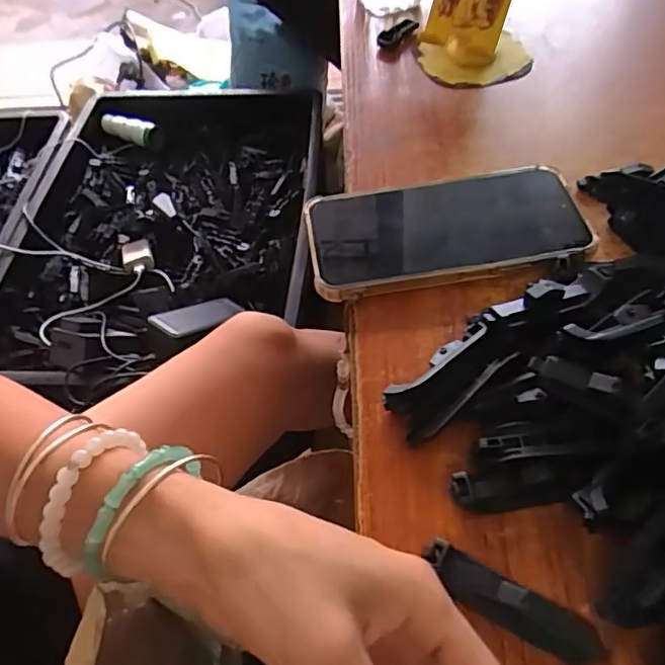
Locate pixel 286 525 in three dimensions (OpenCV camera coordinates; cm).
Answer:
(-1.6, 6.7, 20.0)

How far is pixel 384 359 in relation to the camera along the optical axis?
31.8 cm

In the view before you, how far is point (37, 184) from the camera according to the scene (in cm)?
91.1

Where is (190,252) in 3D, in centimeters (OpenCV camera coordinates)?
(-20.8, -11.7, 84.7)

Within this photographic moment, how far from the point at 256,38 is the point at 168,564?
1024 millimetres

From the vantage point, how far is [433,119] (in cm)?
44.7

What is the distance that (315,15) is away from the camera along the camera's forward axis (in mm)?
872

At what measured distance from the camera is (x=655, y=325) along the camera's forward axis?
271 mm

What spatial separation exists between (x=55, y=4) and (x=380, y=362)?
2.29 meters

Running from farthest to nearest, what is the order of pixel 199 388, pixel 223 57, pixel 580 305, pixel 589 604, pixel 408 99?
pixel 223 57 → pixel 408 99 → pixel 199 388 → pixel 580 305 → pixel 589 604

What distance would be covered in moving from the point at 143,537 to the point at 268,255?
2.112ft

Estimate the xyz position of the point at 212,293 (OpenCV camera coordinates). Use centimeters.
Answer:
(-15.8, -5.2, 75.9)

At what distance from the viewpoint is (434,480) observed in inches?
10.75

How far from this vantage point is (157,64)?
3.970ft

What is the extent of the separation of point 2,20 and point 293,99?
151.9 centimetres

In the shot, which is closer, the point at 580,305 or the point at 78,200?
the point at 580,305

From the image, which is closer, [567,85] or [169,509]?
[169,509]

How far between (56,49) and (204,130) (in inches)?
39.74

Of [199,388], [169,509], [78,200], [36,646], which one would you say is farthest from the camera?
[78,200]

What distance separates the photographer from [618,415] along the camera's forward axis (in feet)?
0.81

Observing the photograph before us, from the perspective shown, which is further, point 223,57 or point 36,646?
point 223,57

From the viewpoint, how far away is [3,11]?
192.7cm

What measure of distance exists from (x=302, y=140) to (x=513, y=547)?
851mm
